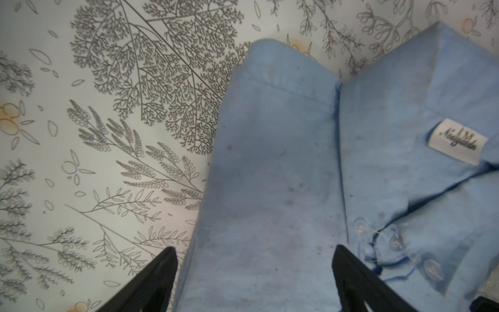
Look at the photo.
Operator: Does the white collar label seen at (456,142) appear on the right-hand side relative to the gripper? Reply YES or NO.
Robot: YES.
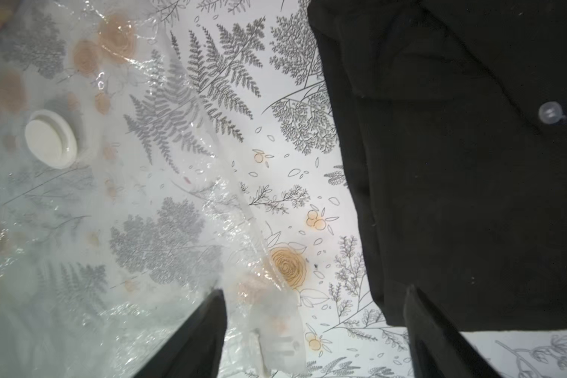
Operator: Does the black shirt seen at (494,166) appear on the right-hand side relative to the gripper? Reply YES or NO.
Robot: YES.
